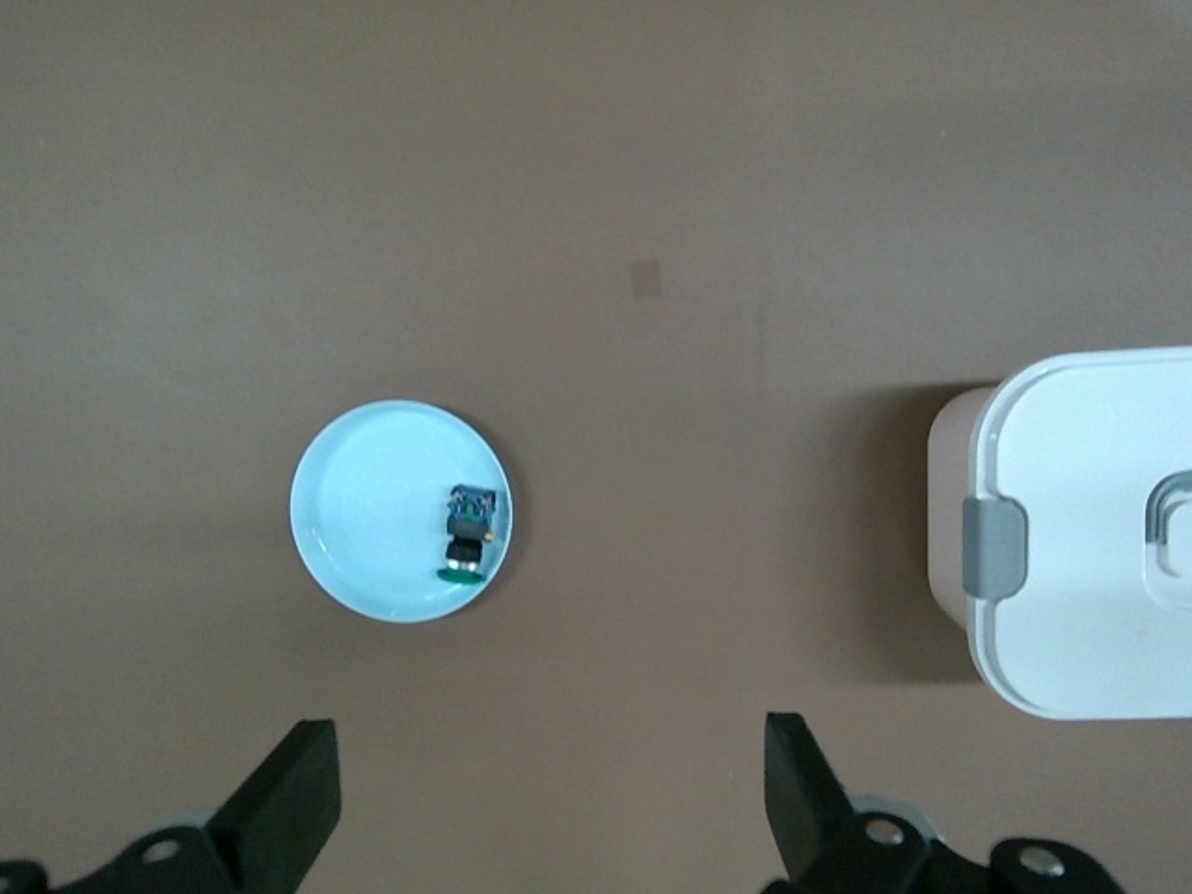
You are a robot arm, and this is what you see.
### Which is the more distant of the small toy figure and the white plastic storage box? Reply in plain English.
Between the small toy figure and the white plastic storage box, the more distant from the lens is the small toy figure.

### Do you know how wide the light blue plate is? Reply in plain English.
The light blue plate has a width of 0.183 m.

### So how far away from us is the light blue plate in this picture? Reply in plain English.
The light blue plate lies at roughly 0.608 m from the camera.

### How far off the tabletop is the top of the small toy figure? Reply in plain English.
The top of the small toy figure is 0.032 m above the tabletop.

